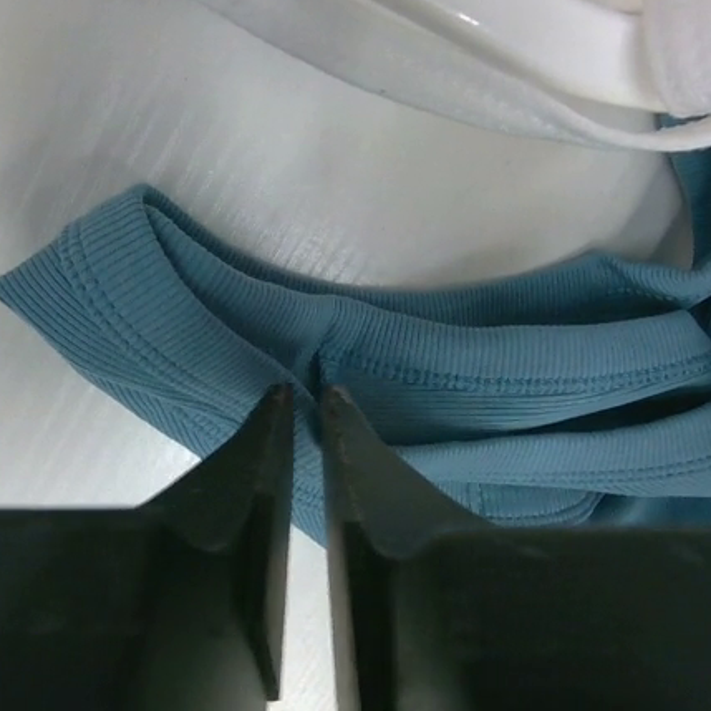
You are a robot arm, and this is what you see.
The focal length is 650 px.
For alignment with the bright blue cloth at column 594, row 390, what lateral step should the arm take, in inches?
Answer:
right by 2.9 inches
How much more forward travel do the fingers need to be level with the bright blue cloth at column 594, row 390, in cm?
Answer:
1.1 centimeters
